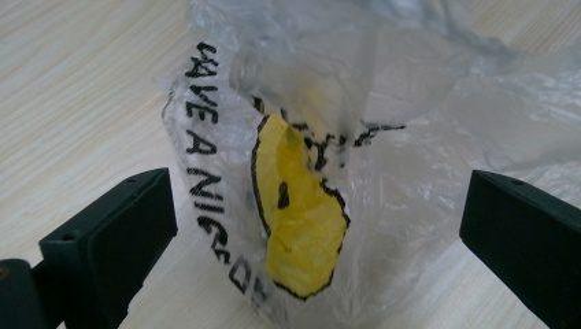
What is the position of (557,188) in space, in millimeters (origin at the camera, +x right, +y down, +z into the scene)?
(131, 12, 146)

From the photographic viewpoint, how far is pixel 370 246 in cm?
13.6

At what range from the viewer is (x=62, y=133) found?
0.567 feet

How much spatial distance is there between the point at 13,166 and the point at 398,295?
215mm

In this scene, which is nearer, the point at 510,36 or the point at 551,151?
the point at 551,151

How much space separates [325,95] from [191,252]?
4.36 inches

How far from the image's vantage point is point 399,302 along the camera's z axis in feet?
0.439

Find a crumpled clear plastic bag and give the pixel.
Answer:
[384, 137]

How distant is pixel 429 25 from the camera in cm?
18.6

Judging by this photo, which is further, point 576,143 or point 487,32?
point 487,32

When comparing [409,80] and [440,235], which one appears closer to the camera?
[440,235]

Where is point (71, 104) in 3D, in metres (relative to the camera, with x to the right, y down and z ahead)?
(-0.134, -0.037, 0.180)

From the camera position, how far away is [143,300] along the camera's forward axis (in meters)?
0.137

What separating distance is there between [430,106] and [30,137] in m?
0.232

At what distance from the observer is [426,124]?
0.541 ft

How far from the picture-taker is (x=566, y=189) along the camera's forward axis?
0.474ft

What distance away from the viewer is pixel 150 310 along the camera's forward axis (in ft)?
0.445

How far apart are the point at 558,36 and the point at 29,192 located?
12.55 inches
